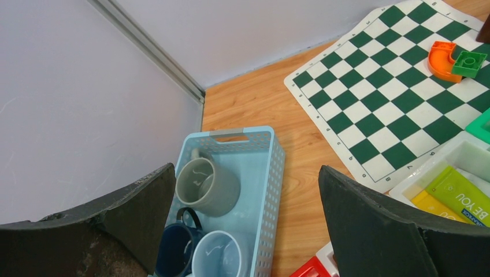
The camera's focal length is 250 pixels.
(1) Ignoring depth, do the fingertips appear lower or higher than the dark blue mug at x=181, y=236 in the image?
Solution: higher
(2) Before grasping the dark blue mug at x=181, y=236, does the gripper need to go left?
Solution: yes
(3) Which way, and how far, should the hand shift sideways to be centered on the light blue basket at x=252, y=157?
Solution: 0.8 cm right
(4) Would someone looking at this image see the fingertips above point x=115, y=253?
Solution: yes
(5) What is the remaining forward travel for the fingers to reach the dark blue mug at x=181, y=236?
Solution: about 6.8 cm
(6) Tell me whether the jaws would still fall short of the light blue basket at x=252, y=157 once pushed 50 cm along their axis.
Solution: no
